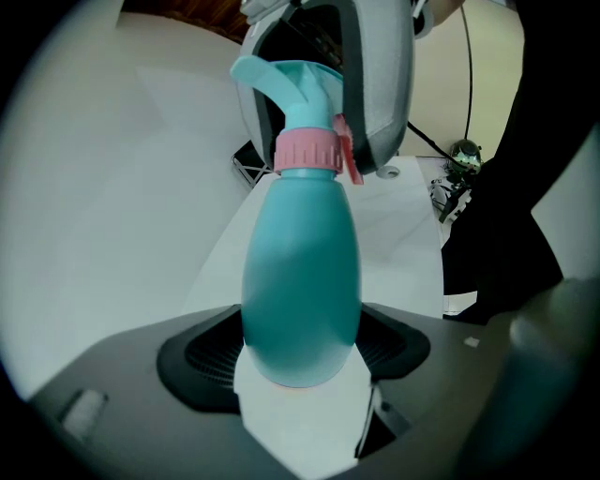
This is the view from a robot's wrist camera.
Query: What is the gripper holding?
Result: It is holding a teal bottle with a pink collar.
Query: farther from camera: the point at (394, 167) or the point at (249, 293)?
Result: The point at (394, 167).
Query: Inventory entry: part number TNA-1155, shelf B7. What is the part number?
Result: The part number is TNA-1155.
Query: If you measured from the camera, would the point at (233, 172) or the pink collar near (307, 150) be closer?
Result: The pink collar near (307, 150).
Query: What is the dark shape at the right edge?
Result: Someone in black clothing
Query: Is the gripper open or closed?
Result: Closed around an object
